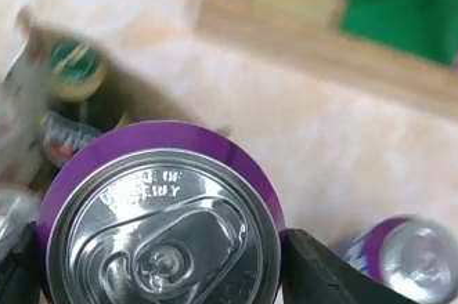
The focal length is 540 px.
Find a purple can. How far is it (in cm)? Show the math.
Position in the image: (161, 225)
Endpoints: (43, 250), (280, 250)
Apparent size = 280 - 43 = 237 px
Real size ≈ 5.5 cm
Depth = focal length × real size / apparent size = 540 × 5.5 / 237 = 12.5 cm
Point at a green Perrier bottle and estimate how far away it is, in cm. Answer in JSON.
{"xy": [83, 111], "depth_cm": 31.6}
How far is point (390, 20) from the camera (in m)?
0.464
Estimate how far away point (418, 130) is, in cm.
47.9
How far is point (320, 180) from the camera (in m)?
0.456
